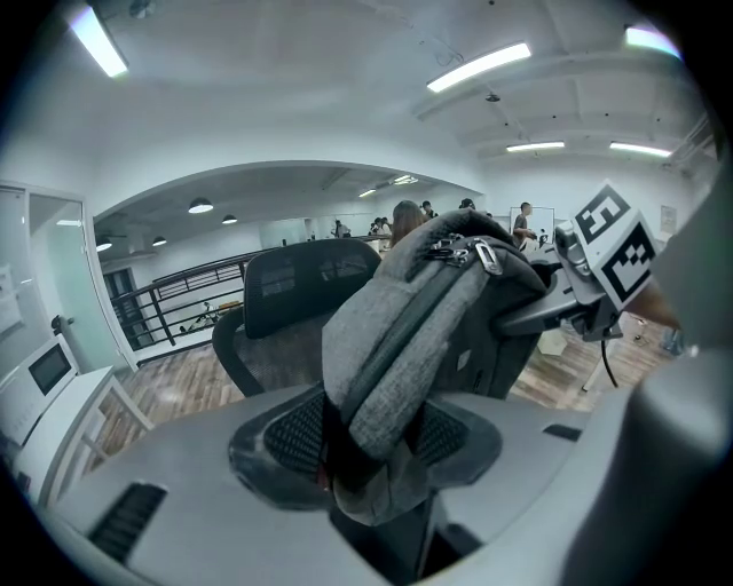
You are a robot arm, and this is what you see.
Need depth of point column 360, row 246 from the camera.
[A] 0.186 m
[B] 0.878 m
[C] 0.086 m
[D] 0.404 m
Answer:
D
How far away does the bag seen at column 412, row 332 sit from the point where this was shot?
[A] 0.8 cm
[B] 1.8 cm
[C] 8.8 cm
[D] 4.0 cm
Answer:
C
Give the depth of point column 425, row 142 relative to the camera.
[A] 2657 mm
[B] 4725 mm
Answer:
A
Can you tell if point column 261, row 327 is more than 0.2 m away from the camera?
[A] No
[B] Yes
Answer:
B
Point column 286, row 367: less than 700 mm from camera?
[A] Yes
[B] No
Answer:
A
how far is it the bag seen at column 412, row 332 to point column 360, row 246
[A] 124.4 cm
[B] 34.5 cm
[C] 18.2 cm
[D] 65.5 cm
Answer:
B
